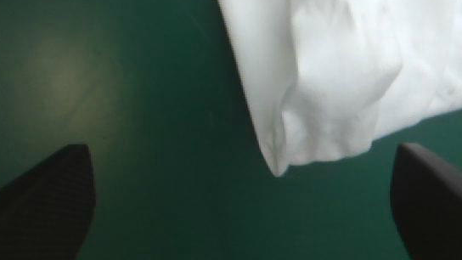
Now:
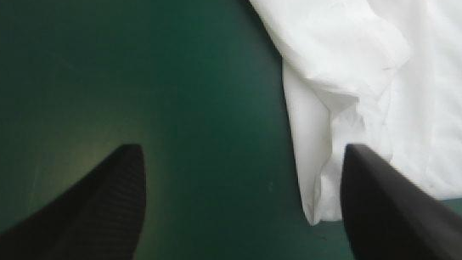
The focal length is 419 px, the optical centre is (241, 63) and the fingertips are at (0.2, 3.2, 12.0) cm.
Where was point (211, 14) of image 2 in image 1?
out of view
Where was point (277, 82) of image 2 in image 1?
out of view
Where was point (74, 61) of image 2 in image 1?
out of view
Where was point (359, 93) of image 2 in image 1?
out of view
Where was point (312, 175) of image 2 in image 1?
[270, 104]
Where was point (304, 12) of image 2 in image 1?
out of view
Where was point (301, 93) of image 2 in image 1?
out of view
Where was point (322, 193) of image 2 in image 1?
[287, 136]
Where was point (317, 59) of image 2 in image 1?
out of view
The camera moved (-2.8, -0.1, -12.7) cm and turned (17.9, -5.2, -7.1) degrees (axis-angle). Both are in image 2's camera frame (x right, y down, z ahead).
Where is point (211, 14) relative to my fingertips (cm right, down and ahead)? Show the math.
Same point in image 1: out of view, so can't triangulate
Depth: about 34.2 cm
Right of the camera = (x - centre x) * depth / focal length = (211 - 241) * 34.2 / 419 = -2.4 cm
Down from the camera = (y - centre y) * depth / focal length = (14 - 63) * 34.2 / 419 = -4.0 cm
Offset = (right, down, depth) - fingertips = (-2.4, -4.0, 34.2) - (0.2, 3.2, 12.0) = (-2.6, -7.2, 22.2) cm
Between the fingers? no
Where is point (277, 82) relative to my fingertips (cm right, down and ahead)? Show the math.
Same point in image 1: out of view, so can't triangulate
Depth: about 32.9 cm
Right of the camera = (x - centre x) * depth / focal length = (277 - 241) * 32.9 / 419 = 2.8 cm
Down from the camera = (y - centre y) * depth / focal length = (82 - 63) * 32.9 / 419 = 1.5 cm
Offset = (right, down, depth) - fingertips = (2.8, 1.5, 32.9) - (0.2, 3.2, 12.0) = (2.6, -1.7, 20.9) cm
Between the fingers? no
